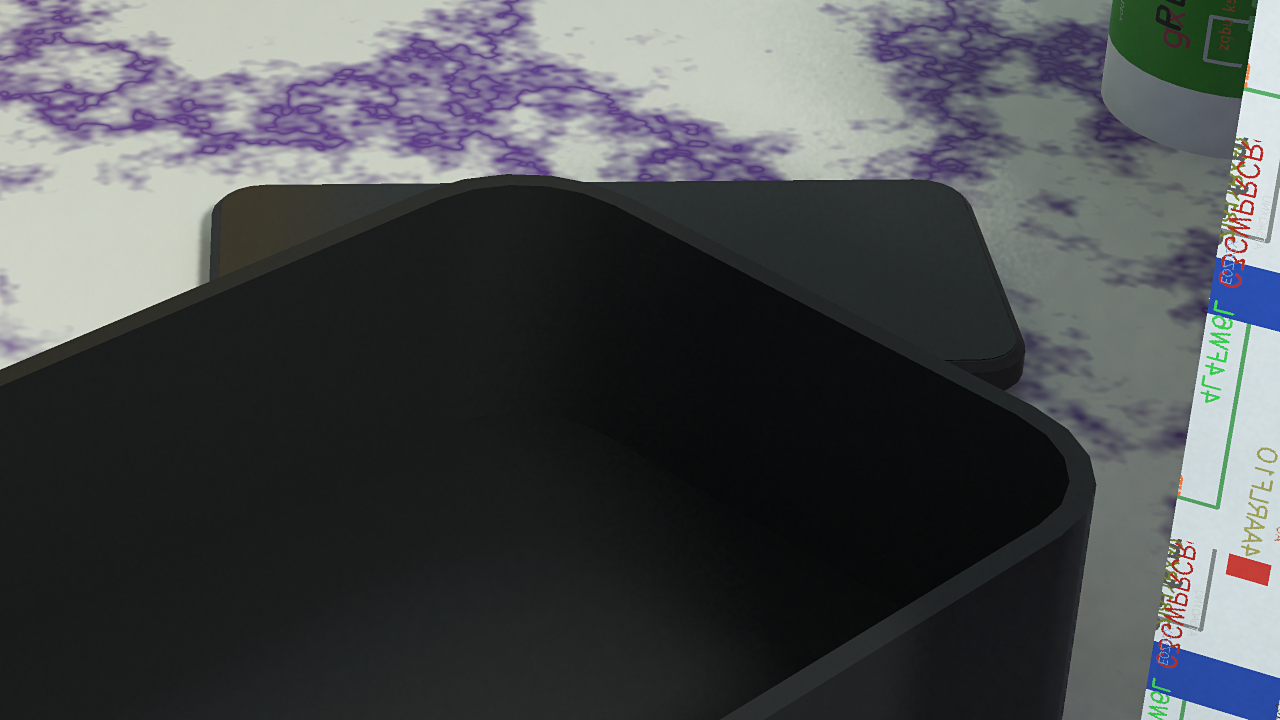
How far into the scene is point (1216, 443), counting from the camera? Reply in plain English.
0.359 metres.

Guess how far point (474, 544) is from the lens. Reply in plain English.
Point (474, 544) sits about 0.540 metres away.

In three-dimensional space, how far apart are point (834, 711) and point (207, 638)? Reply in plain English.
I'd say 0.125 metres.

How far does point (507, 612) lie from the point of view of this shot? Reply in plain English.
Point (507, 612) sits about 0.523 metres away.

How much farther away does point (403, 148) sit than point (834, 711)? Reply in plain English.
by 0.232 metres

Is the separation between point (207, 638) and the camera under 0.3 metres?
no

